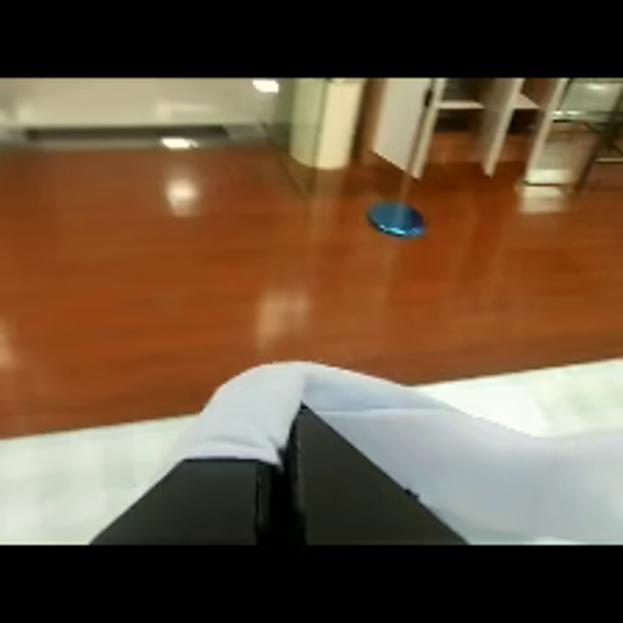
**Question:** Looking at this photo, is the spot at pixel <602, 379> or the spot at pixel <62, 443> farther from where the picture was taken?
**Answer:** the spot at pixel <602, 379>

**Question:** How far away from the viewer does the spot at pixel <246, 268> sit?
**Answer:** 258 cm

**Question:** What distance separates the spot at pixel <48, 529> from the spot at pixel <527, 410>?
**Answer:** 69 cm

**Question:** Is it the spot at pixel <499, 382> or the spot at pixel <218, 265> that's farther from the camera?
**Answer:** the spot at pixel <218, 265>

